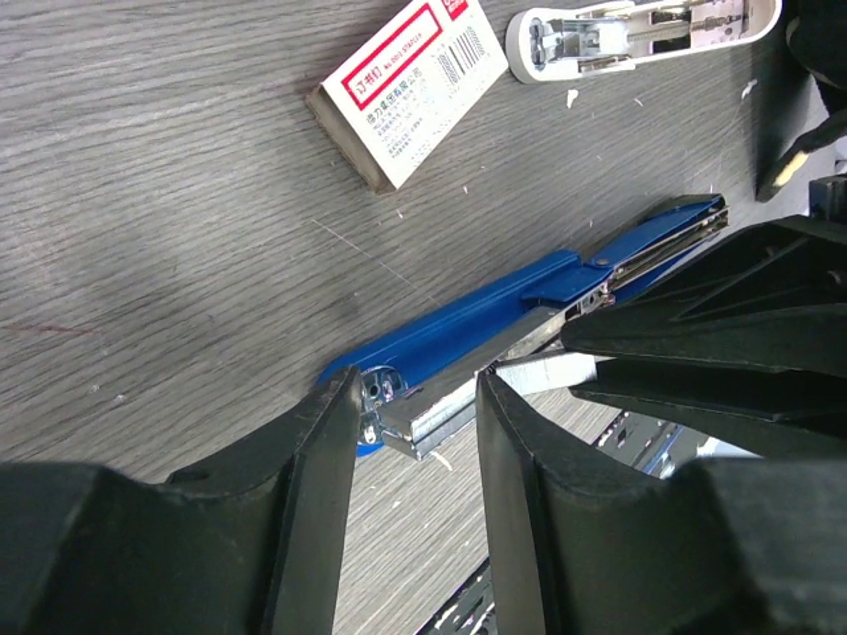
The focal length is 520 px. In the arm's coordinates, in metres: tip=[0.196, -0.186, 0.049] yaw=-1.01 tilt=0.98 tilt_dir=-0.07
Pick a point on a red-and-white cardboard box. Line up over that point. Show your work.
Red-and-white cardboard box: at (399, 95)
Spot straight below the gripper: (346, 357)
Gap right in the picture: about 0.009 m
Gap up in the picture: about 0.083 m
Picture right, in the arm's axes = (cos(yaw), sin(yaw)) = (cos(-1.01), sin(-1.01)) = (0.532, -0.847)
Picture up, in the arm's axes = (-sin(yaw), cos(yaw)) = (0.847, 0.532)
Move = gap right * picture right + gap up * picture up = 0.009 * (0.532, -0.847) + 0.083 * (0.847, 0.532) = (0.075, 0.037) m
Goal = tip + move = (0.196, -0.186) + (0.075, 0.037) = (0.271, -0.149) m
Distance to move = sqrt(0.075^2 + 0.037^2) = 0.084 m
Lined up before the move (within 0.02 m)? 0.084 >= 0.02, so no
